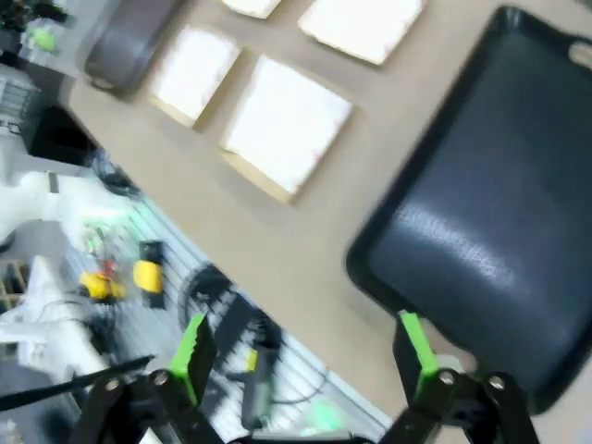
Prompt: Pick the farther one: the surface at <509, 264> or the surface at <186, 26>.
Response: The surface at <186, 26>

Prompt: What's the depth to the surface at <548, 207>?
Response: 0.283 m

Prompt: Find how much deeper the surface at <31, 142> is than the surface at <206, 119> in this image.
Response: 0.615 m

Prompt: Is the surface at <511, 337> or is the surface at <442, 51> the farther one from the camera?
Response: The surface at <442, 51>

Prompt: Find the distance between the surface at <206, 119> and the surface at <509, 264>.
Response: 0.442 m

